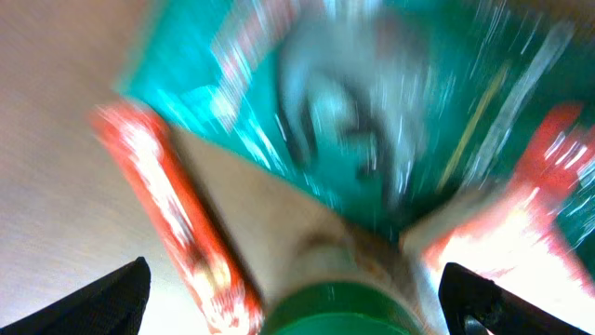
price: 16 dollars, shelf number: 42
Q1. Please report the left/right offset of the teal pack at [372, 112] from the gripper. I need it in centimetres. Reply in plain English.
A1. Looks like 4 centimeters right.

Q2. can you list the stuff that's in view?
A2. there's a slim red item with white patches, a big teal pack, a pinkish-red item, something with a round green top, and two black gripper tips.

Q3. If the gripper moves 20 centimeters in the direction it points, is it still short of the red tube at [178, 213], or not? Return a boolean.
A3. false

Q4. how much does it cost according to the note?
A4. it costs 16 dollars.

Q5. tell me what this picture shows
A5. it's a blurry close-up of colourful items, mostly teal, red and green, on a brownish-grey surface, with black gripper tips at the bottom corners.

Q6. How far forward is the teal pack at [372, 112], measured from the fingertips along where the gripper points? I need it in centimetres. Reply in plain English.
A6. 9 centimeters more.

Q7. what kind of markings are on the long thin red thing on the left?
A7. it has blurry white patches along its red surface.

